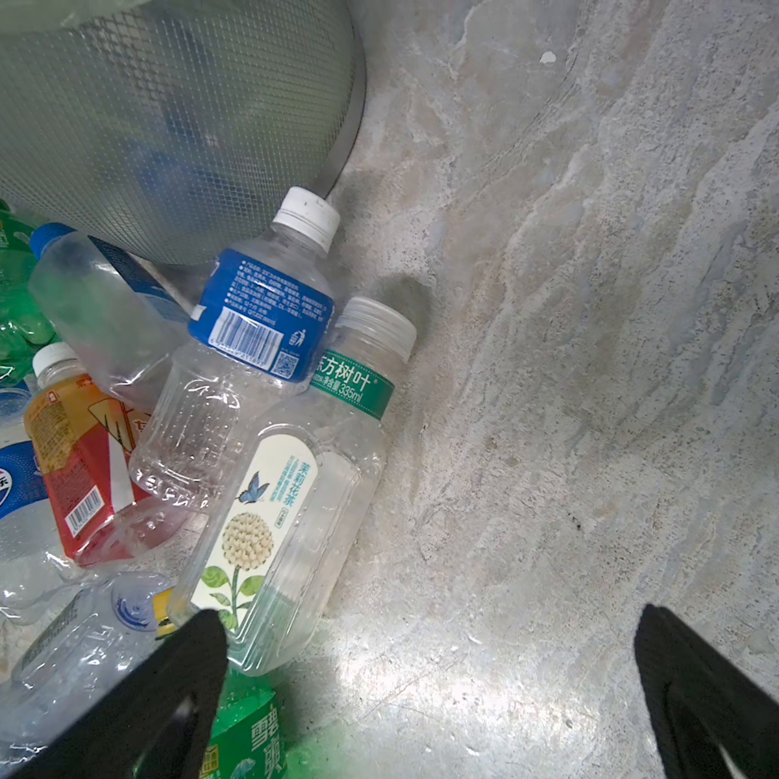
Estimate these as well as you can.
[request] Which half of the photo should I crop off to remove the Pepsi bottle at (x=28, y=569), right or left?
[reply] Left
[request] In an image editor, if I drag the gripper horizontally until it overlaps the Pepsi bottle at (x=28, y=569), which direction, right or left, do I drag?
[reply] Left
